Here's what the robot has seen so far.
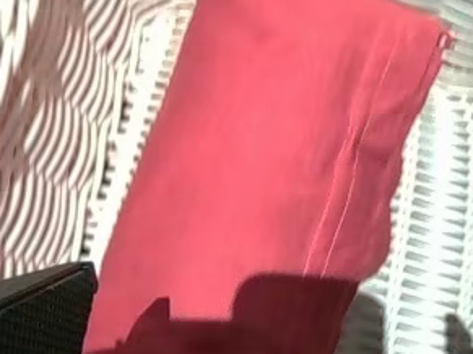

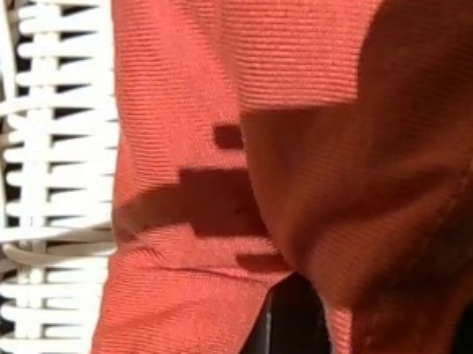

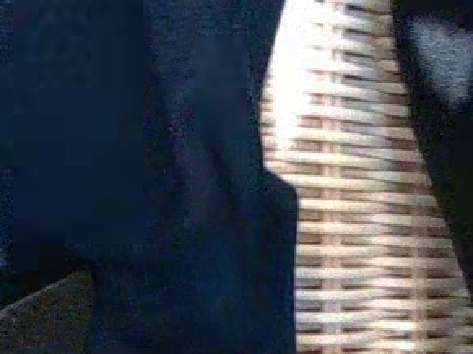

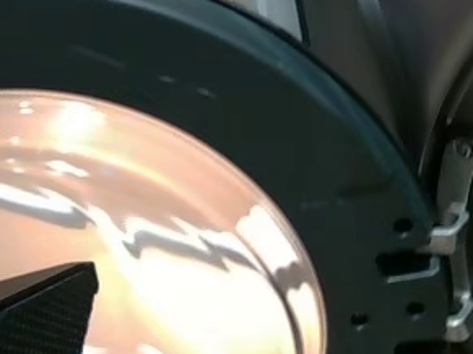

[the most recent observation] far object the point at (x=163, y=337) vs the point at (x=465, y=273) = The point at (x=465, y=273)
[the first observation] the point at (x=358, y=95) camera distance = 19.1 cm
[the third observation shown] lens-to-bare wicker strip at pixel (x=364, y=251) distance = 13.8 cm
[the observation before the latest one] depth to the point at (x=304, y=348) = 13.6 cm
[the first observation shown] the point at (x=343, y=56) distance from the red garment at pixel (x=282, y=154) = 3.6 cm
